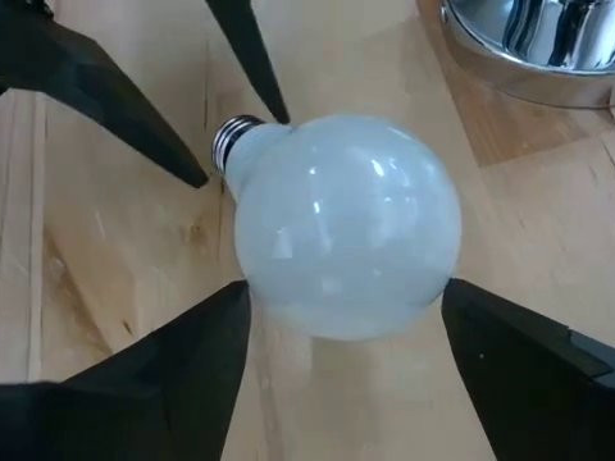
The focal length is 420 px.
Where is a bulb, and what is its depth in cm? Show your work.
Position in the image: (350, 224)
Opposite edges: (235, 227), (460, 227)
Apparent size = 460 - 235 = 225 px
True size ~ 5.7 cm
Depth = focal length * true size / apparent size = 420 * 5.7 / 225 = 10.6 cm
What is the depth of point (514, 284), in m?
0.136
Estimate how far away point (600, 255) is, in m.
0.132
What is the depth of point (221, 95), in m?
0.188
